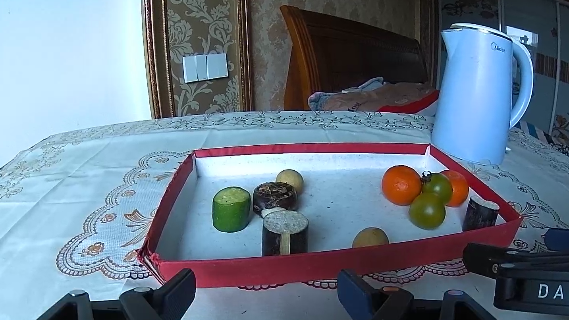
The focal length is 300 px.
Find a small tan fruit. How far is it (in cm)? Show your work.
Location: (290, 180)
Opposite edges: (279, 172), (303, 186)
Size in the image = √((303 - 279)² + (186 - 172)²) = 28 px
Real size ≈ 2.8 cm
Distance = focal length · real size / size in the image = 300 · 2.8 / 28 = 30.0 cm
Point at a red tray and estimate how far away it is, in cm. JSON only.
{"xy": [310, 262], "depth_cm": 18.7}
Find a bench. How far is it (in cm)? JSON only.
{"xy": [52, 192], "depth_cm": 33.5}
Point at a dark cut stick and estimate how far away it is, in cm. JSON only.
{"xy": [285, 233], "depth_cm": 19.5}
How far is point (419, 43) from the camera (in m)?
2.240
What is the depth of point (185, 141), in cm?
47.9
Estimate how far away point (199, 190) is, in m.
0.322
